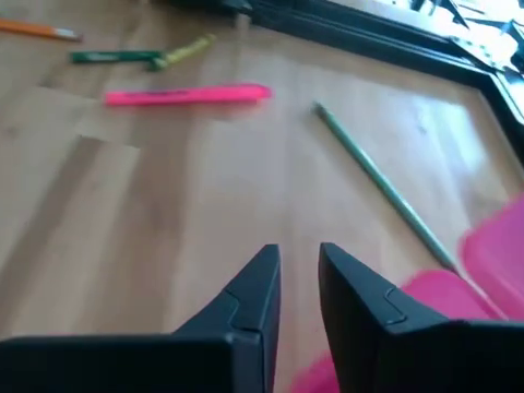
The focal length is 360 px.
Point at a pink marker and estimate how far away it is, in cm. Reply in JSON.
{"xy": [246, 92], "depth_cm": 30.5}
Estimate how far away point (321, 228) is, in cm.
24.8
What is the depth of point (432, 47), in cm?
45.1
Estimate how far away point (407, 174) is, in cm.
30.8
